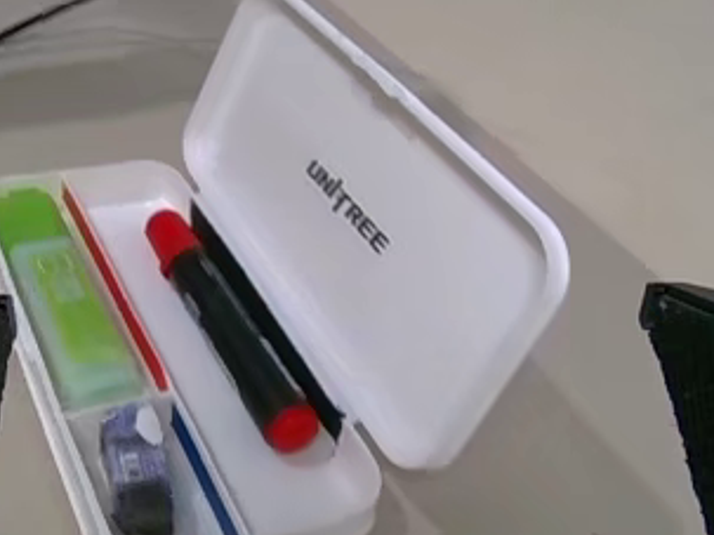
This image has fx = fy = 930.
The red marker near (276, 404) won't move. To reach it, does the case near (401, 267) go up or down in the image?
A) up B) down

B)

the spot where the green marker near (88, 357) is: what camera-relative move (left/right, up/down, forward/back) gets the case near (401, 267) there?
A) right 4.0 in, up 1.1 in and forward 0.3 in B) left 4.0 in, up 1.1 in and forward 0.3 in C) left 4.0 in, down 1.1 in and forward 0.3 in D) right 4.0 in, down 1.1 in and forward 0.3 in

C)

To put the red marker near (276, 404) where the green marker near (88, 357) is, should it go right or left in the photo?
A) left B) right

A)

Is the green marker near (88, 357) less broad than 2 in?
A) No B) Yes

B)

